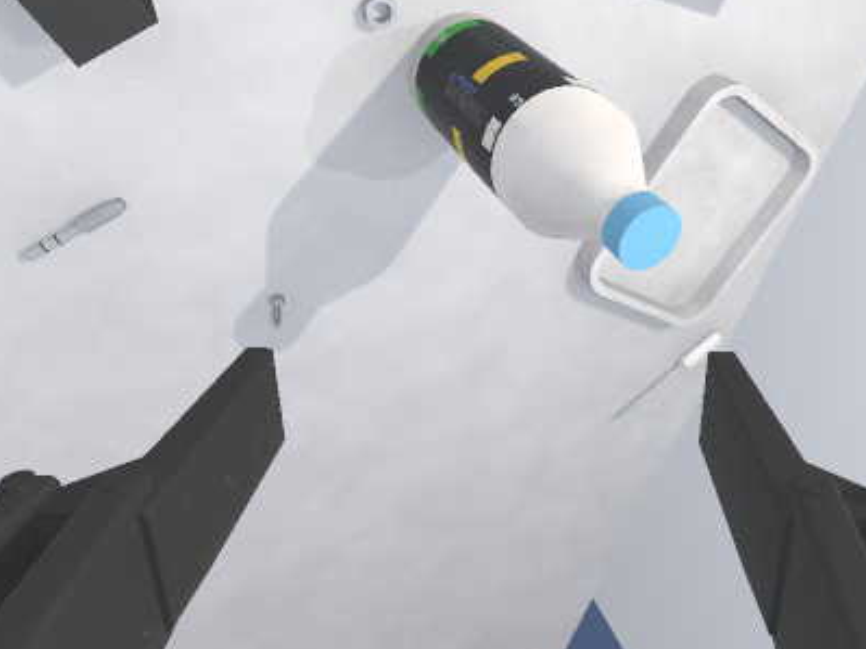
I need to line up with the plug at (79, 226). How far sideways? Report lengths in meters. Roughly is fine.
0.22 meters to the left

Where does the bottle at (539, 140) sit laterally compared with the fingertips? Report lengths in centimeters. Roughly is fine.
1 centimeter to the right

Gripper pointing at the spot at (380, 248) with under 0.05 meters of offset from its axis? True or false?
false

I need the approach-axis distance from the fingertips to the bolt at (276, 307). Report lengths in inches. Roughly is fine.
11 inches

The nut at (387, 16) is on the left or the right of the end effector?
left

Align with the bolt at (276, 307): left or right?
left

